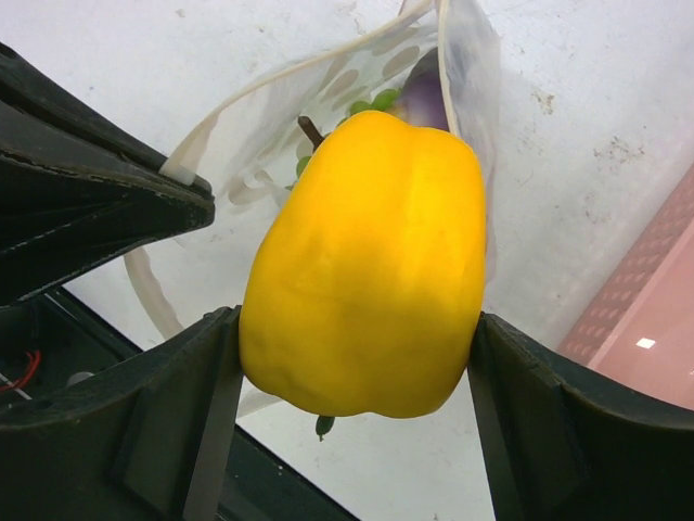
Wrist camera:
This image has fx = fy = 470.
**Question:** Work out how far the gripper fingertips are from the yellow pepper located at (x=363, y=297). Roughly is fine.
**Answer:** 3 cm.

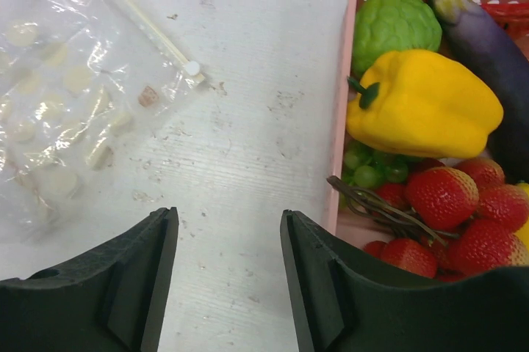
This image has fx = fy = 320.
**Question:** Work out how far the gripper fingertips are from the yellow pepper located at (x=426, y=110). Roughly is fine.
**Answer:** 14 cm.

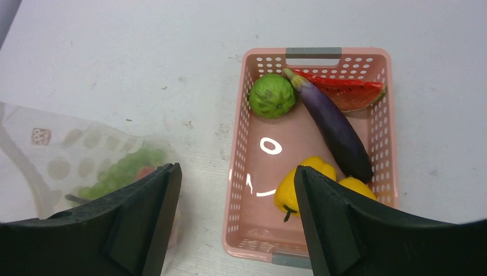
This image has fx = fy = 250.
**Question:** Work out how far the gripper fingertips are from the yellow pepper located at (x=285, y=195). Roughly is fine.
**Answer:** 20 cm.

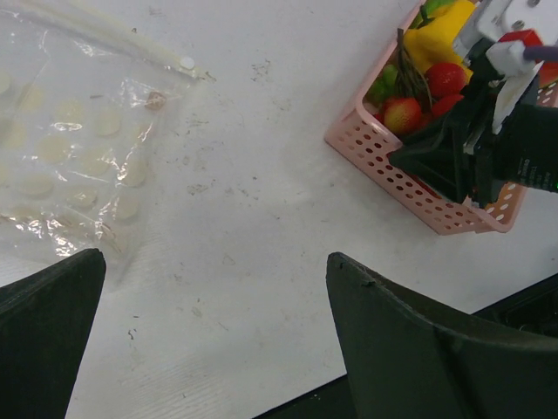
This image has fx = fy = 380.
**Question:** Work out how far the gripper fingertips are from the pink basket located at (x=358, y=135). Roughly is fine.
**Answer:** 30 cm.

